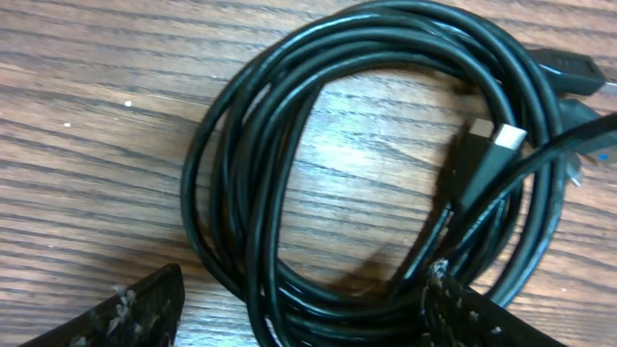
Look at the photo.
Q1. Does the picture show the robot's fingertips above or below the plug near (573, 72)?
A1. Below.

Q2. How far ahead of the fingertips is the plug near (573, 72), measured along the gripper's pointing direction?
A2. 5.5 cm.

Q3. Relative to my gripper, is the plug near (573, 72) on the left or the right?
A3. Right.

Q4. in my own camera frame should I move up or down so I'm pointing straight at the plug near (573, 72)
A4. Up.

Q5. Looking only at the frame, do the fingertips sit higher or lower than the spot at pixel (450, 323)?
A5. Higher.

